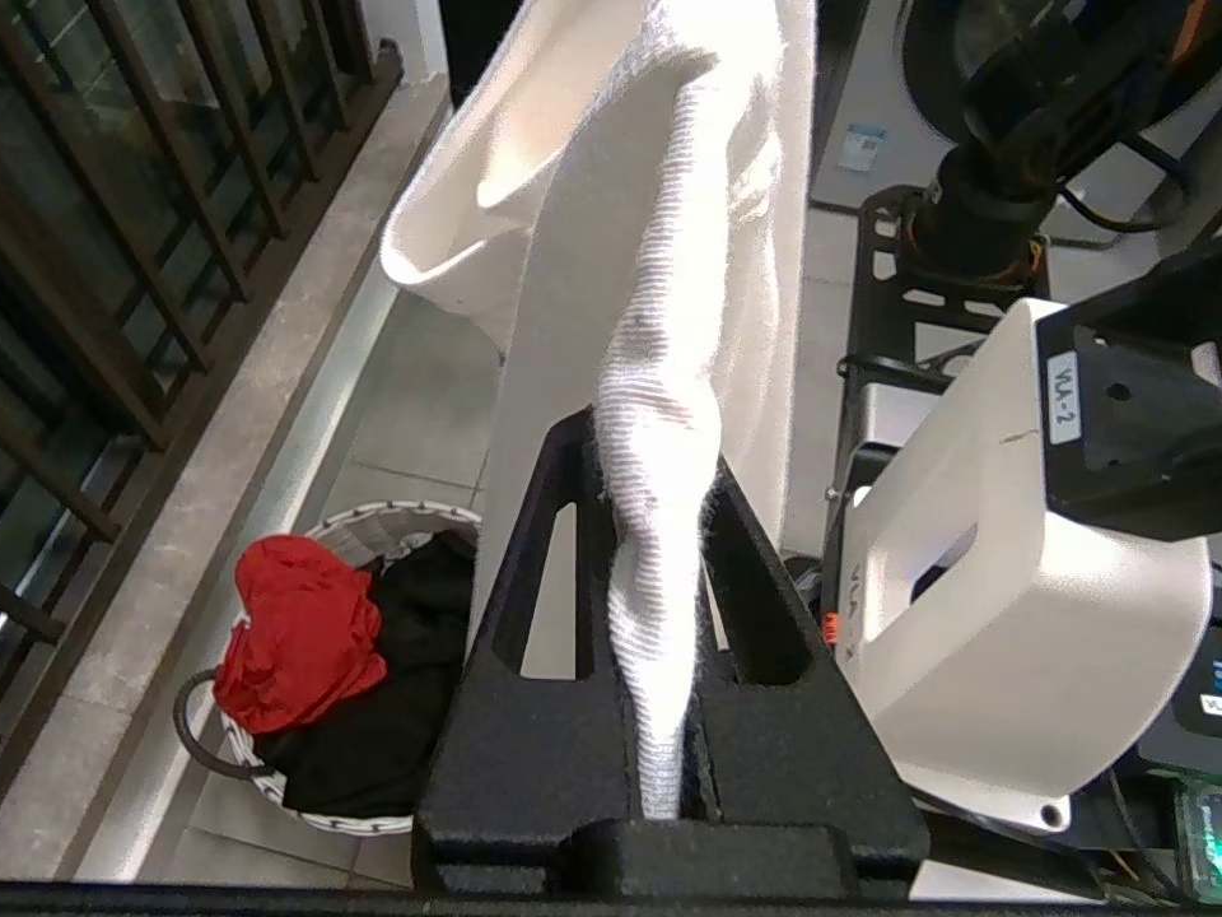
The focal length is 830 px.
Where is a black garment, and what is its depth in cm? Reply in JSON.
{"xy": [350, 759], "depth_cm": 82.6}
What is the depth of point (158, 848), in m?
1.023
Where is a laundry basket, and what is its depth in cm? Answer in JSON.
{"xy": [378, 530], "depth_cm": 96.5}
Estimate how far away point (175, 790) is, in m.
1.034
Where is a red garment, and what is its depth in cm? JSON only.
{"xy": [304, 660], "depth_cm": 82.6}
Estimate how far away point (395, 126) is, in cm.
134.5
